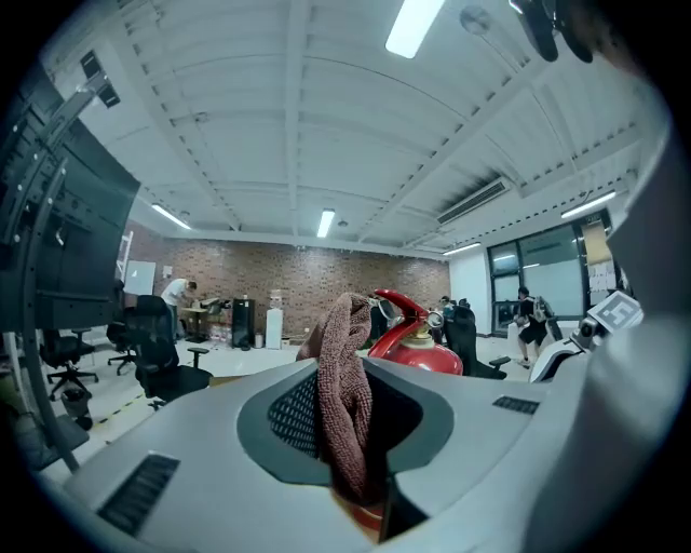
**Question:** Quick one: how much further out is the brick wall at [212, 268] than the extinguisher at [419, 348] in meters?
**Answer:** About 3.20 meters.

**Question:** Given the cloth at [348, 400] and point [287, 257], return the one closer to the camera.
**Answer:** The cloth at [348, 400].

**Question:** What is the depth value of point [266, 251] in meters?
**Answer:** About 3.81 meters.

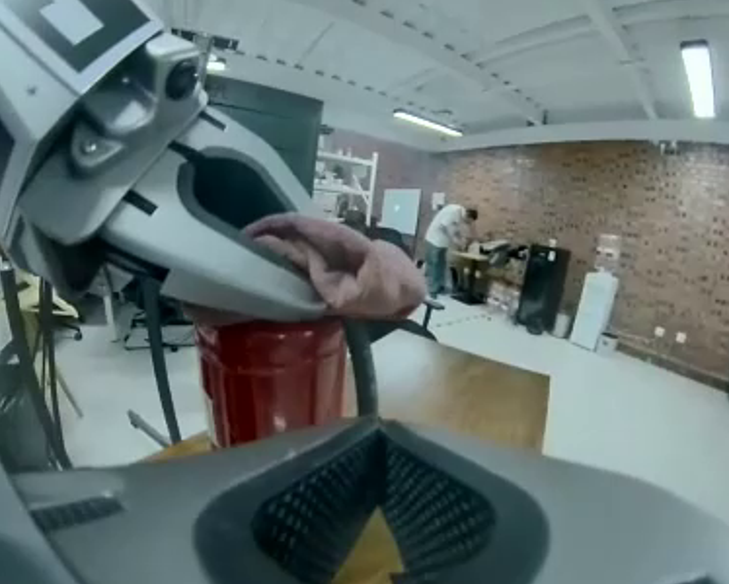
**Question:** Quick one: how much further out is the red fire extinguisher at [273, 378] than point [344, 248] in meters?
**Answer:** About 0.05 meters.

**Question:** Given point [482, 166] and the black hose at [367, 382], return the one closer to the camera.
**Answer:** The black hose at [367, 382].

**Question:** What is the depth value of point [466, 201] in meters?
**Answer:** About 4.54 meters.

